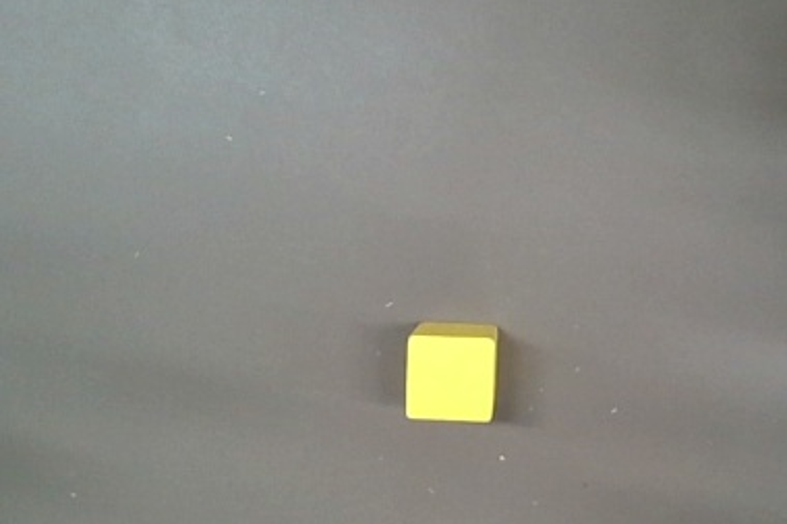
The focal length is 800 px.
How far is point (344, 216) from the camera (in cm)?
49.6
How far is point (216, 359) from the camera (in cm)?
51.5
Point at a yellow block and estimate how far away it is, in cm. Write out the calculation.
Pixel: (448, 357)
Edge pixels: (406, 372), (496, 372)
Apparent span = 496 − 406 = 90 px
Physical span ≈ 5.1 cm
Depth = focal length × physical span ÷ apparent span = 800 × 5.1 ÷ 90 = 45.3 cm
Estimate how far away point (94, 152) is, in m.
0.50
